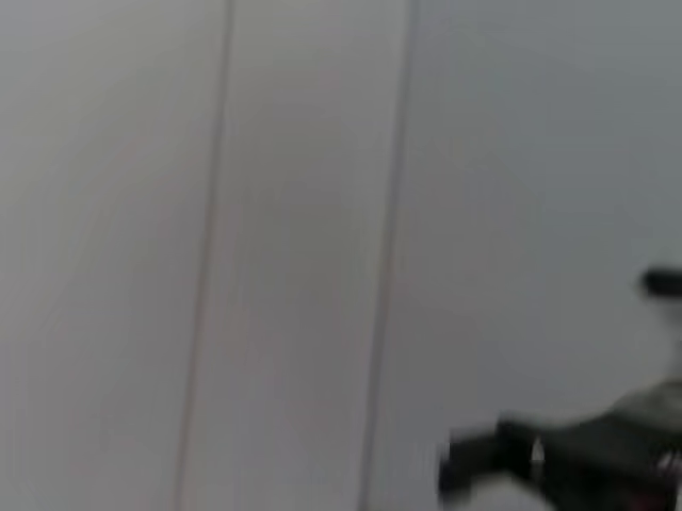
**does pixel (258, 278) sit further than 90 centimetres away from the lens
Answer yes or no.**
no

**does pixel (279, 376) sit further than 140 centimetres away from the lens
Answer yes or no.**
no

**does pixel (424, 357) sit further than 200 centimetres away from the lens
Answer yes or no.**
no

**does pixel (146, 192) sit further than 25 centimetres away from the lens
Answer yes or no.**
yes

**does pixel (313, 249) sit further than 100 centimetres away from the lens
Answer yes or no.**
no

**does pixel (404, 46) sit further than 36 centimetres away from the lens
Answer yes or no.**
yes

